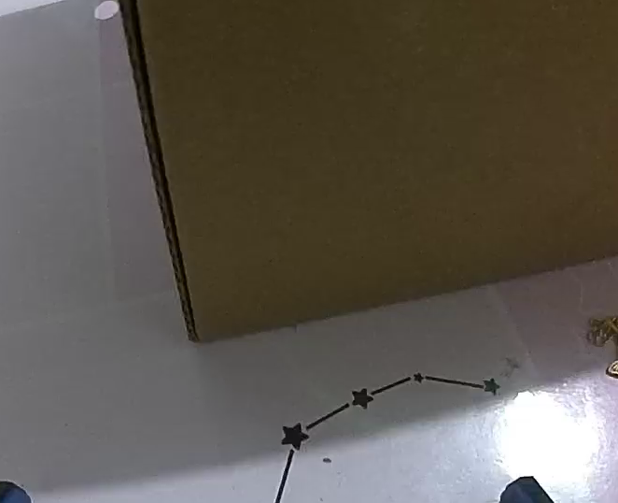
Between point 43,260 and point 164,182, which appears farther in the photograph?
point 43,260

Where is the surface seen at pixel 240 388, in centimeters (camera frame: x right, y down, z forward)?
(-1.5, 3.1, 12.5)

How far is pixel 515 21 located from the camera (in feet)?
0.263

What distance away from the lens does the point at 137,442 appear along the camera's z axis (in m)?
0.115

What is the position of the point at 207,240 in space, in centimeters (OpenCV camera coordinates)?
(-1.8, -0.2, 10.4)

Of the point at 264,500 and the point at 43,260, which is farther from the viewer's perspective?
the point at 43,260

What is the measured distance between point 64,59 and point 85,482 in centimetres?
17.0

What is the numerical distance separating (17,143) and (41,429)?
4.16 inches

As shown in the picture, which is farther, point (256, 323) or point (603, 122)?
point (256, 323)

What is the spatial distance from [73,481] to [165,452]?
0.022 m

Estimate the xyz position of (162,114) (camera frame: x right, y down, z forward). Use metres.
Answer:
(-0.021, -0.020, 0.080)

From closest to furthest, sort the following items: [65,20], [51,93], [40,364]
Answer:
[40,364] < [51,93] < [65,20]

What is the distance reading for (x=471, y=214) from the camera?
4.70 inches

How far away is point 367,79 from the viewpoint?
8.4cm

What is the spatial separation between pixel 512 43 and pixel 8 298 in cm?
13.1

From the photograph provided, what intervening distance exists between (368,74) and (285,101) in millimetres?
13

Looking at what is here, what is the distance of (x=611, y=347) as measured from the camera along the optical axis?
13.9 cm

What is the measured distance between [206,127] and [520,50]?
0.051 metres

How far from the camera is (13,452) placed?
0.110 m

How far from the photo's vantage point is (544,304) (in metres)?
0.146

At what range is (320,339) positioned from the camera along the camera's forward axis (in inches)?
5.31

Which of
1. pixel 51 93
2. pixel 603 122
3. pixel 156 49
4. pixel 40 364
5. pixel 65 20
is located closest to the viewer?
pixel 156 49

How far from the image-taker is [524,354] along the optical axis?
0.136 meters
